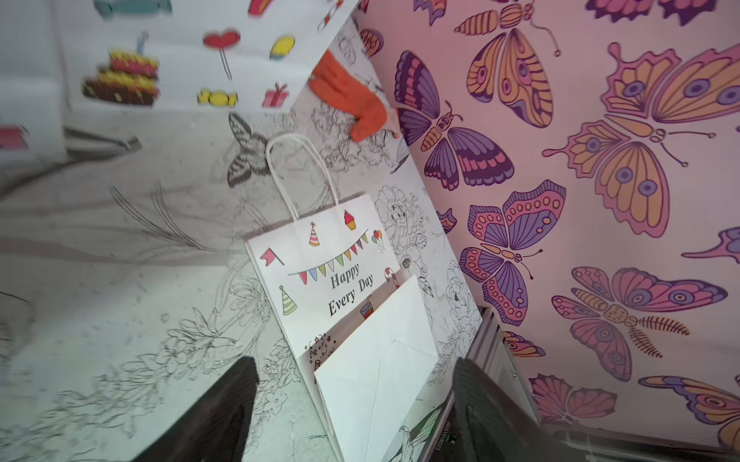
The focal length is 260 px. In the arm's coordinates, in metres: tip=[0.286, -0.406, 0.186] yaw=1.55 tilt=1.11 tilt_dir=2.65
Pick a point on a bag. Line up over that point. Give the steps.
Bag: at (183, 55)
Spot straight below the gripper: (211, 368)
Error right in the picture ≈ -0.087 m
Error up in the picture ≈ 0.212 m
Picture right, in the arm's axes = (cos(yaw), sin(yaw)) = (cos(1.55), sin(1.55)) = (0.021, 1.000)
Picture up, in the arm's axes = (-sin(yaw), cos(yaw)) = (-1.000, 0.021)
Move = error right × picture right + error up × picture up = -0.087 × (0.021, 1.000) + 0.212 × (-1.000, 0.021) = (-0.214, -0.083) m
New position = tip + move = (0.286, -0.406) + (-0.214, -0.083) = (0.072, -0.489) m
Distance to move = √((-0.214)² + (-0.083)²) = 0.230 m
Lined up already (within 0.02 m)? 0.230 ≥ 0.02, so no
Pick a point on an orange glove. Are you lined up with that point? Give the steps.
Orange glove: at (335, 85)
Spot straight below the gripper: (211, 368)
Error right in the picture ≈ 0.093 m
Error up in the picture ≈ 0.380 m
Picture right, in the arm's axes = (cos(yaw), sin(yaw)) = (cos(1.55), sin(1.55)) = (0.021, 1.000)
Picture up, in the arm's axes = (-sin(yaw), cos(yaw)) = (-1.000, 0.021)
Move = error right × picture right + error up × picture up = 0.093 × (0.021, 1.000) + 0.380 × (-1.000, 0.021) = (-0.378, 0.101) m
New position = tip + move = (0.286, -0.406) + (-0.378, 0.101) = (-0.092, -0.305) m
Distance to move = √((-0.378)² + 0.101²) = 0.391 m
Lined up (within 0.02 m)? 0.391 ≥ 0.02, so no
